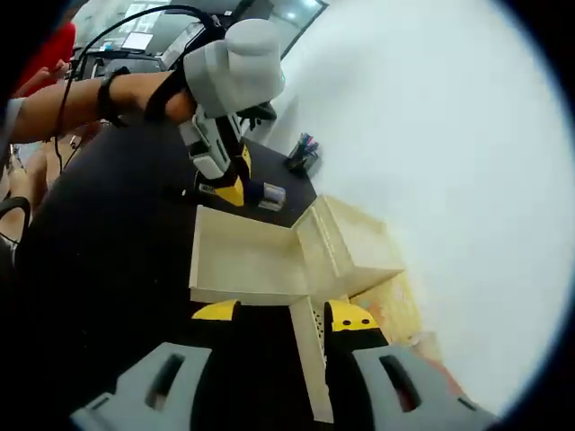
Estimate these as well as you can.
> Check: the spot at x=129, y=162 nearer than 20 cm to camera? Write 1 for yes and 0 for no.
0
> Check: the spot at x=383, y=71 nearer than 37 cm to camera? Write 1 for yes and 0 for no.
0
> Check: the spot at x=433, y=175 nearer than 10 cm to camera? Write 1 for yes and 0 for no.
0
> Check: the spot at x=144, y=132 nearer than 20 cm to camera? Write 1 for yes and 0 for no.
0
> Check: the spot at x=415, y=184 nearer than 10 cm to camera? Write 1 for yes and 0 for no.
0
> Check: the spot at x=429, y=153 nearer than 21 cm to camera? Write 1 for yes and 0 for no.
0
